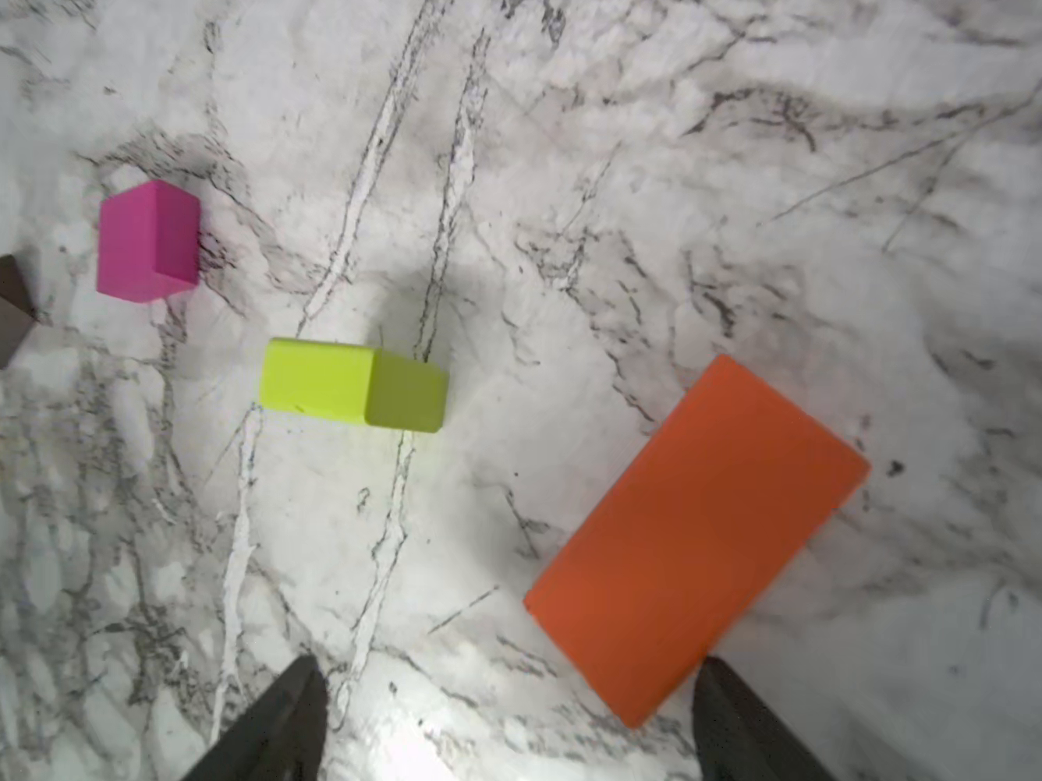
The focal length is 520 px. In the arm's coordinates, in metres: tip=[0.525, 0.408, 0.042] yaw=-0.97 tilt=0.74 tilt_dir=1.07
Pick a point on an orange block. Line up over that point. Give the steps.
Orange block: at (742, 475)
Where the gripper would land: (544, 652)
Error right in the picture ≈ 0.042 m
Error up in the picture ≈ 0.035 m
Picture right, in the arm's axes = (cos(yaw), sin(yaw)) = (cos(-0.97), sin(-0.97)) = (0.565, -0.825)
Picture up, in the arm's axes = (-sin(yaw), cos(yaw)) = (0.825, 0.565)
Move = error right × picture right + error up × picture up = 0.042 × (0.565, -0.825) + 0.035 × (0.825, 0.565) = (0.053, -0.015) m
New position = tip + move = (0.525, 0.408) + (0.053, -0.015) = (0.578, 0.393) m
Length of the move = √(0.053² + (-0.015)²) = 0.055 m
Lined up before the move (within 0.02 m)? 0.055 ≥ 0.02, so no
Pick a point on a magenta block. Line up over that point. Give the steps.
Magenta block: at (150, 218)
Where the gripper would land: (544, 652)
Error right in the picture ≈ -0.122 m
Error up in the picture ≈ 0.113 m
Picture right, in the arm's axes = (cos(yaw), sin(yaw)) = (cos(-0.97), sin(-0.97)) = (0.565, -0.825)
Picture up, in the arm's axes = (-sin(yaw), cos(yaw)) = (0.825, 0.565)
Move = error right × picture right + error up × picture up = -0.122 × (0.565, -0.825) + 0.113 × (0.825, 0.565) = (0.024, 0.164) m
New position = tip + move = (0.525, 0.408) + (0.024, 0.164) = (0.549, 0.572) m
Length of the move = √(0.024² + 0.164²) = 0.166 m
Lined up before the move (within 0.02 m)? 0.166 ≥ 0.02, so no
